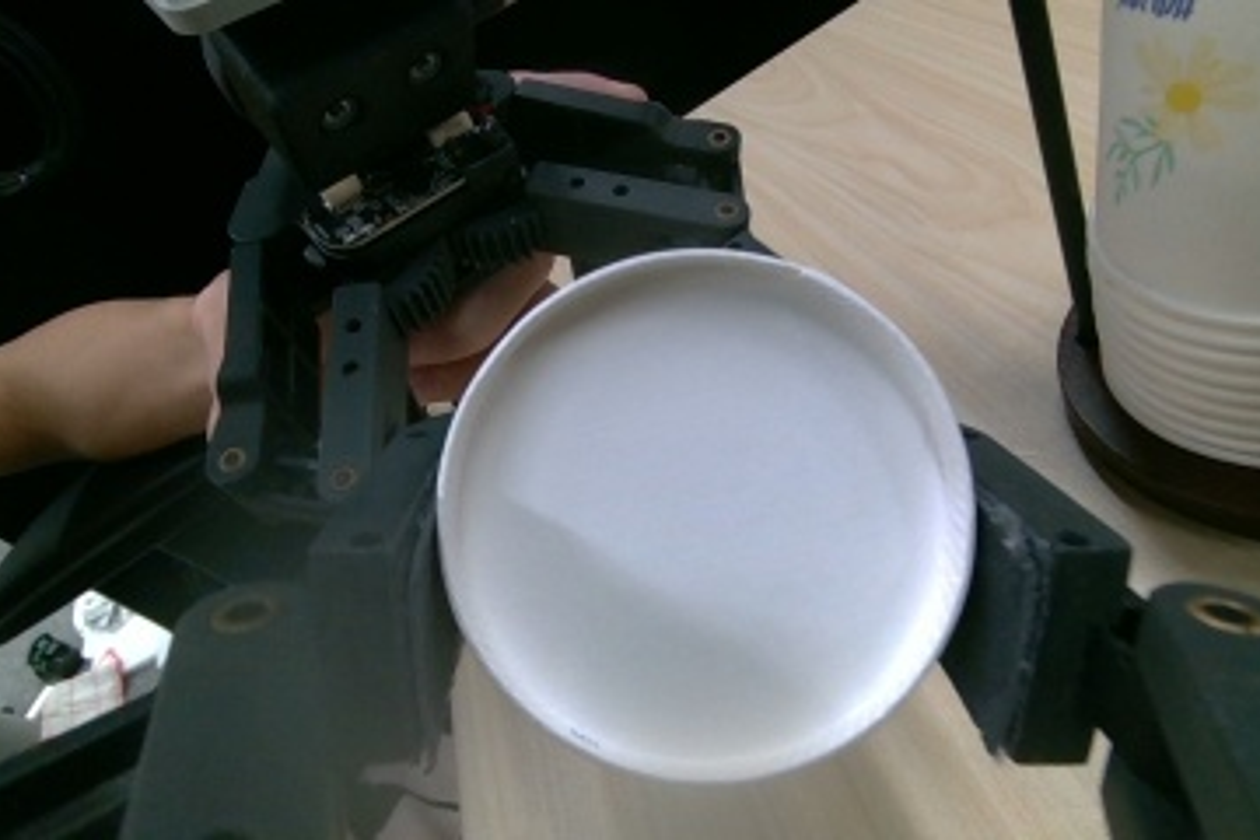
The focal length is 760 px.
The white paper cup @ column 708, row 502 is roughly 2.1 inches across.
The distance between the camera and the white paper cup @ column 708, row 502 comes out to 3.0 inches.
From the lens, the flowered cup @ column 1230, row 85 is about 4.6 inches away.
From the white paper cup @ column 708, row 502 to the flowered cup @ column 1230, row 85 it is 4.4 inches.
